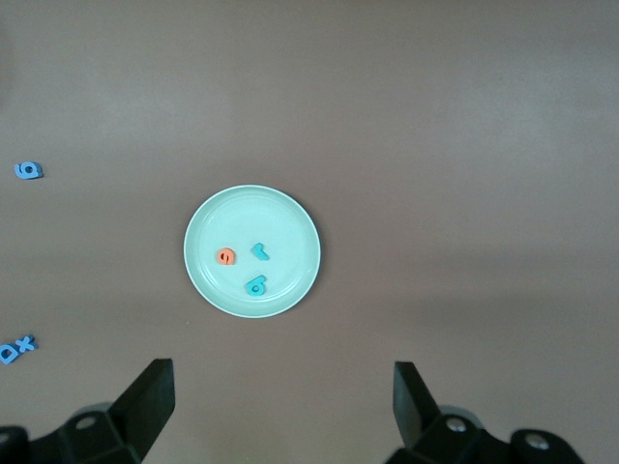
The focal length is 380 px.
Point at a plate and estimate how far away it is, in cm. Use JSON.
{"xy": [252, 242], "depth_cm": 56.1}
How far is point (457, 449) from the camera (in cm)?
9.5
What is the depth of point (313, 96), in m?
0.526
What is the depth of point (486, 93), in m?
0.521
